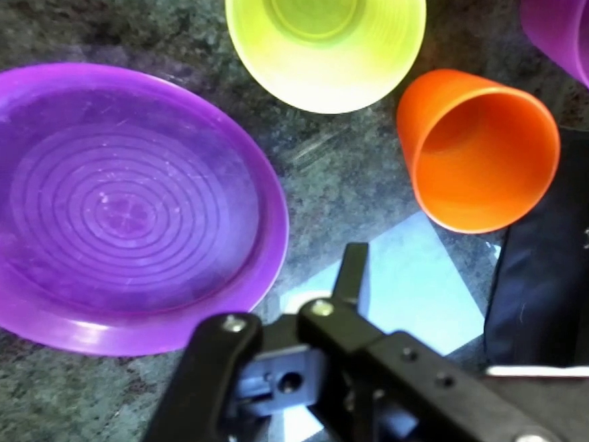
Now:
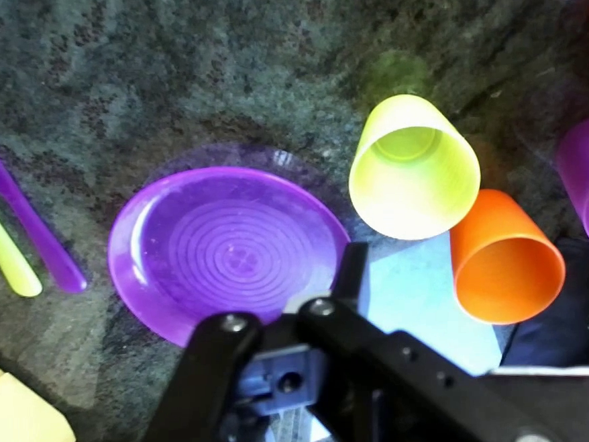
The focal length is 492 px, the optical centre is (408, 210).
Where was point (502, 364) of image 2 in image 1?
[491, 312]
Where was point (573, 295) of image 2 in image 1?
[562, 206]
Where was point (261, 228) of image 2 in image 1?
[142, 164]
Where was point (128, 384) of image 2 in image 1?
[6, 418]
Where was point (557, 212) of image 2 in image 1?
hidden
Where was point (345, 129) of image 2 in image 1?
out of view
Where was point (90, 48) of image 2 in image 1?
out of view
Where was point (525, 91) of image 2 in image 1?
out of view
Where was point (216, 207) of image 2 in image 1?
[68, 140]
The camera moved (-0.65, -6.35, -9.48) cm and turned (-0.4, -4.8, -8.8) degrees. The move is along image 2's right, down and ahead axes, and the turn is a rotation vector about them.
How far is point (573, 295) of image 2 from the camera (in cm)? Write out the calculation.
Match in image 1: (562, 206)
Lens distortion: small
Without the rotation = (562, 206) rotated by (0.4, 4.8, 8.8) degrees = (607, 230)
Parallax in y = 230 - 295 = -65 px
Pixels from centre = 230 - 210 = 20 px
Depth = (focal length · move down - pixels from centre · move ahead) / parallax = (492 · (-6.35) - 20 · (-9.48)) / (-65) = (-3124.2 - (-189.6)) / (-65) = -2934.6 / (-65) = 45.1 cm
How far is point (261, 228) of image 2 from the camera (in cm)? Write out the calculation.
Match in image 1: (142, 164)
Lens distortion: small
Without the rotation = (142, 164) rotated by (0.4, 4.8, 8.8) degrees = (203, 127)
Parallax in y = 127 - 228 = -101 px
Pixels from centre = 127 - 210 = -83 px
Depth = (focal length · move down - pixels from centre · move ahead) / parallax = (492 · (-6.35) - (-83) · (-9.48)) / (-101) = (-3124.2 - 786.84) / (-101) = -3911.04 / (-101) = 38.7 cm
